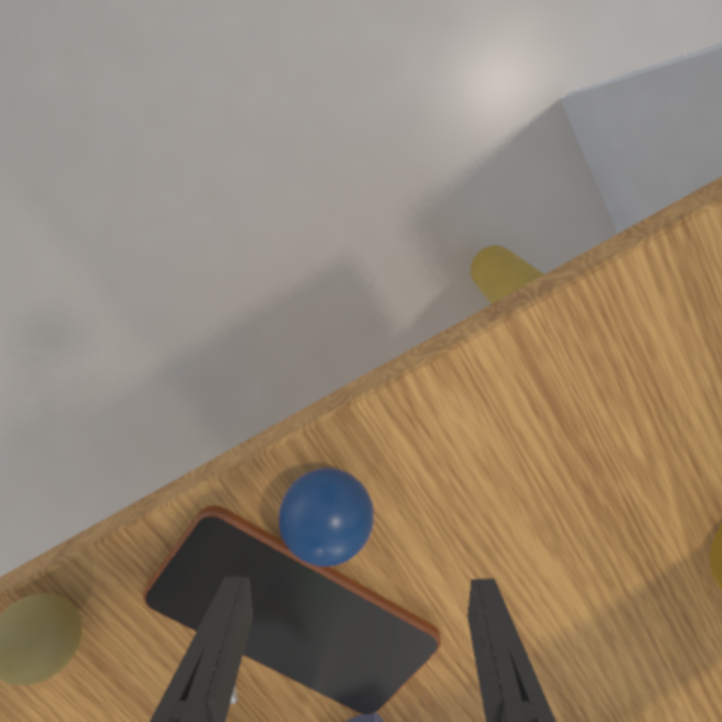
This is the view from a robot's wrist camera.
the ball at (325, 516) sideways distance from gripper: 2.0 centimeters to the left.
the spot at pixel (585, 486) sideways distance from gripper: 11.2 centimeters to the right.
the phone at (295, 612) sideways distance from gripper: 4.3 centimeters to the left.
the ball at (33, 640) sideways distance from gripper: 16.6 centimeters to the left.
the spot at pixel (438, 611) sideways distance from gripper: 3.7 centimeters to the right.
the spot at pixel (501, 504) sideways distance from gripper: 6.8 centimeters to the right.
